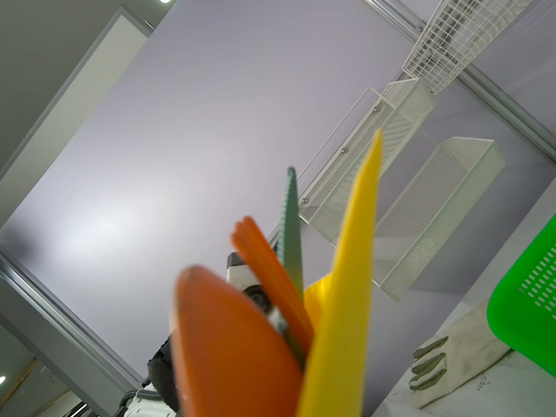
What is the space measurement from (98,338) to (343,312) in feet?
2.728

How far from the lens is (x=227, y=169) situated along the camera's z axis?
2.292 ft

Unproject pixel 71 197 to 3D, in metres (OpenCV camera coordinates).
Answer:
(-0.500, -0.024, 0.736)

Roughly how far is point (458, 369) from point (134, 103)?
2.819ft

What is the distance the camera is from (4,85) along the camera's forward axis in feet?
5.148

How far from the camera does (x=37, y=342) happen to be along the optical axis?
874 millimetres

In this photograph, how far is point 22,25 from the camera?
1494 mm

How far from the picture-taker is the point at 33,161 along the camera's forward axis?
949mm

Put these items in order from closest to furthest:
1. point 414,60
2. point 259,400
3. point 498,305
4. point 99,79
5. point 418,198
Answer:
point 259,400, point 498,305, point 414,60, point 418,198, point 99,79

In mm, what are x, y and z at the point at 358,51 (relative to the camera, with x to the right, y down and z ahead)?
(191, -345, 675)

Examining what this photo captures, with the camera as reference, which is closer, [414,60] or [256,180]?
[414,60]

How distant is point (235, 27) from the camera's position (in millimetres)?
709

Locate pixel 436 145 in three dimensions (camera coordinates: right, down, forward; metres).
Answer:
(0.367, -0.135, 0.644)

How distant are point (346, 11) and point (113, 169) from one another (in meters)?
0.660

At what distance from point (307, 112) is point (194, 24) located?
1.114 feet

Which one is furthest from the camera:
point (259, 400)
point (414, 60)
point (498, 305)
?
point (414, 60)

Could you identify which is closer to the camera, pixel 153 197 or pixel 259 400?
pixel 259 400

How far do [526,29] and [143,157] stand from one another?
0.826m

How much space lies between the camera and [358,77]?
673 millimetres

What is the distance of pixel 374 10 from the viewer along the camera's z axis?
2.216 feet

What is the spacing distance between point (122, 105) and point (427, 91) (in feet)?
2.255

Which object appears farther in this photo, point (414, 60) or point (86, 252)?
point (86, 252)

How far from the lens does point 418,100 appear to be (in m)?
0.524
